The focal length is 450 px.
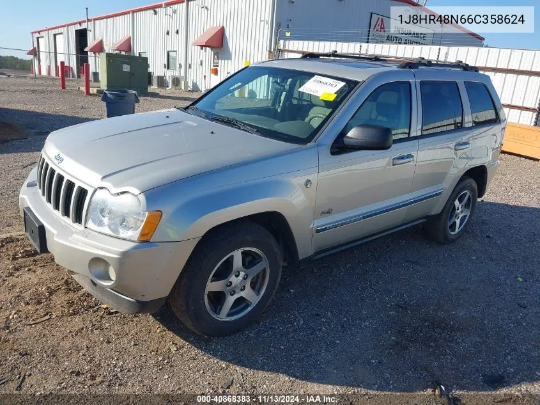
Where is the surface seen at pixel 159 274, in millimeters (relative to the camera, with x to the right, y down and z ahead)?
(-642, 419, 2592)

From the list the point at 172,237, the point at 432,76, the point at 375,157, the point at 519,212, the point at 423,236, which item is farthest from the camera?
the point at 519,212

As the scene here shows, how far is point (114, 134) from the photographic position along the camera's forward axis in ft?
11.0

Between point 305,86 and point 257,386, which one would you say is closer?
point 257,386

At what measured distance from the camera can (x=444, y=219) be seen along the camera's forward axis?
4.92 meters

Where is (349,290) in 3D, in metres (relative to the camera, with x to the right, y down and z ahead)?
(0.71, 0.78, 3.96)

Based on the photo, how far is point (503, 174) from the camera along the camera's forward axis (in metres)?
8.80

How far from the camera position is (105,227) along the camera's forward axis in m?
2.58

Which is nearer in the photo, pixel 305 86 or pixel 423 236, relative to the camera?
pixel 305 86

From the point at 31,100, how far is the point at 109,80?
12.8 feet

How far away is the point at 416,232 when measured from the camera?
5387 mm

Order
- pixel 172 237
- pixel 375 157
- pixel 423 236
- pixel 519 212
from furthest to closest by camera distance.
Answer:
pixel 519 212, pixel 423 236, pixel 375 157, pixel 172 237

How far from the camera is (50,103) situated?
600 inches

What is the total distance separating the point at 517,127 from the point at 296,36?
38.8 ft

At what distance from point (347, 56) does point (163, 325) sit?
3442 mm

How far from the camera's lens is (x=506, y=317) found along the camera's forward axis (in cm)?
379

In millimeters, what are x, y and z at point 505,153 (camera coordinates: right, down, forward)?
(5753, -1185, 10891)

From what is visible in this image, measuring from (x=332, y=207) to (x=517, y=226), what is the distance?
3766 millimetres

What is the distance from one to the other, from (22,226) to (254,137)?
2729 mm

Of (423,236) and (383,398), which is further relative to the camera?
(423,236)

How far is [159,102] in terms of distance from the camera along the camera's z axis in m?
17.8

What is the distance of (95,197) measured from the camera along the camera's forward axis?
2.62m

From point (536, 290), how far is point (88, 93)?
18889 millimetres
